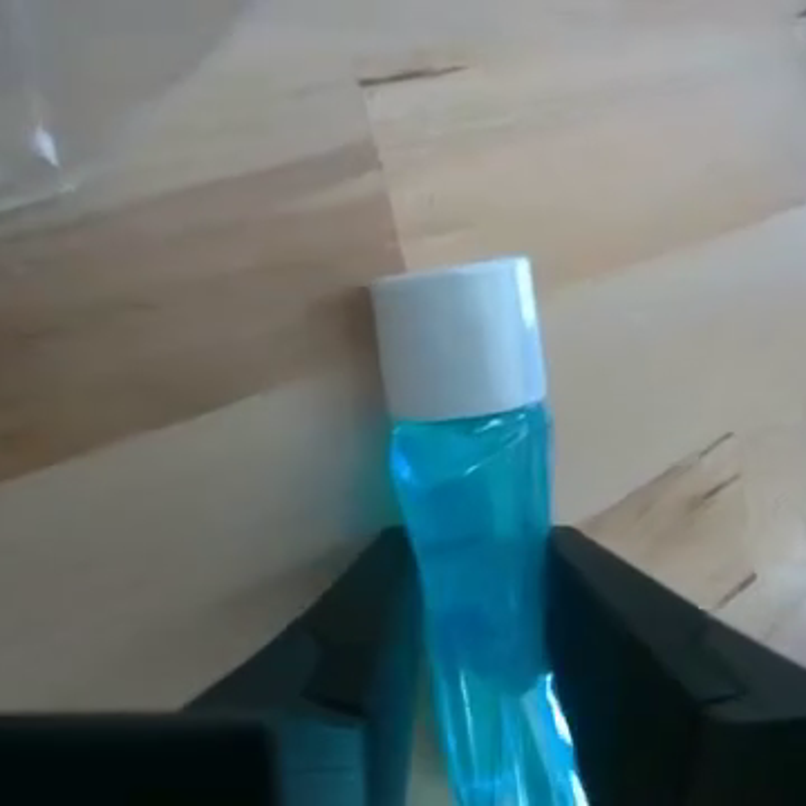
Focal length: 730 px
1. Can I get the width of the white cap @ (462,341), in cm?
around 1.9 centimetres
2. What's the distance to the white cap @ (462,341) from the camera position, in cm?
around 8.0 centimetres
